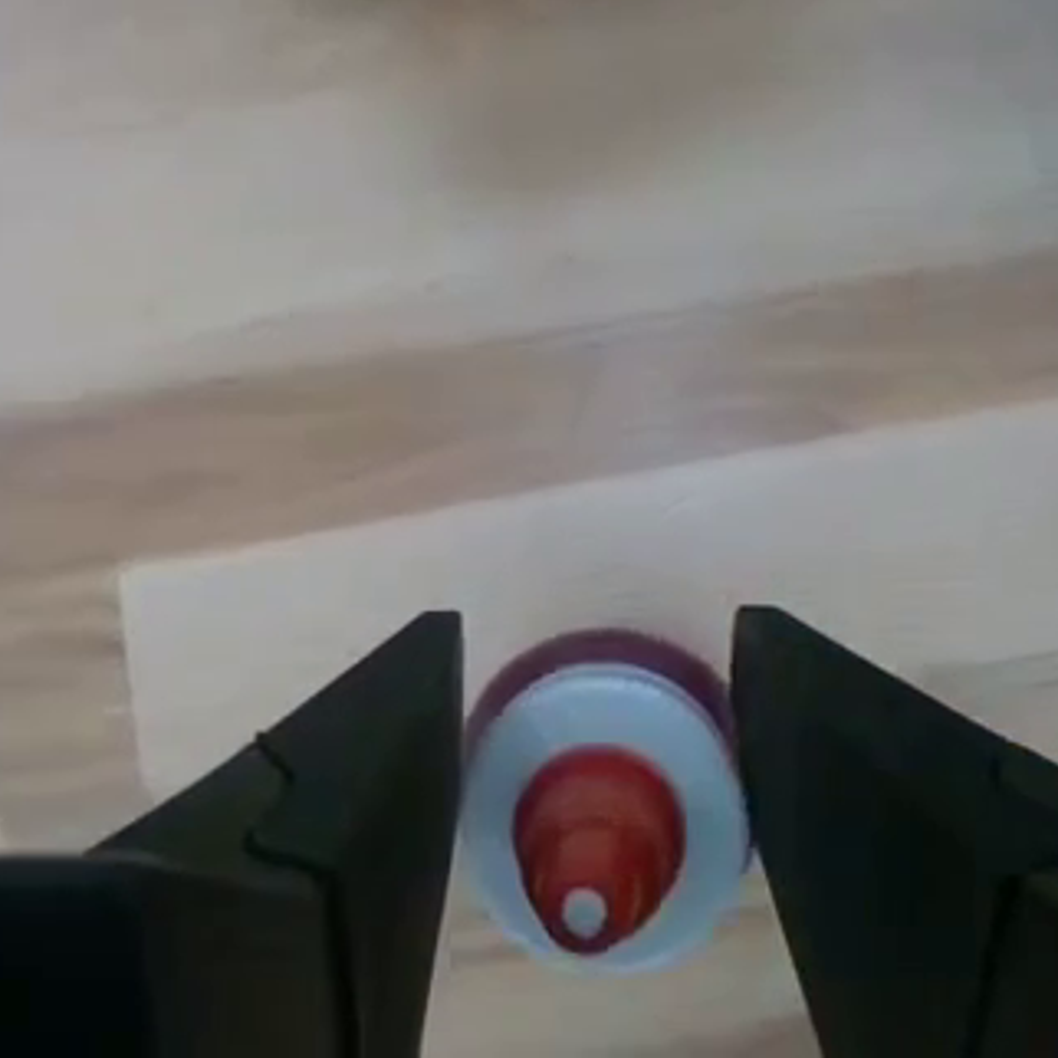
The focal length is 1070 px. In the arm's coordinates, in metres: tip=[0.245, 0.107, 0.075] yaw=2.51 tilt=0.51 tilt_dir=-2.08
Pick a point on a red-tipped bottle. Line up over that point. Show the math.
Red-tipped bottle: pixel (596, 839)
Where the gripper would land: (608, 661)
Error right in the picture ≈ -0.001 m
Error up in the picture ≈ -0.017 m
Picture right, in the arm's axes = (cos(yaw), sin(yaw)) = (cos(2.51), sin(2.51)) = (-0.807, 0.590)
Picture up, in the arm's axes = (-sin(yaw), cos(yaw)) = (-0.590, -0.807)
Move = error right * picture right + error up * picture up = -0.001 * (-0.807, 0.590) + (-0.017) * (-0.590, -0.807) = (0.011, 0.013) m
Target = tip + move = (0.245, 0.107) + (0.011, 0.013) = (0.256, 0.120) m
Distance to move = sqrt(0.011^2 + 0.013^2) = 0.017 m
Already lined up (within 0.02 m)? 0.017 < 0.02, so yes
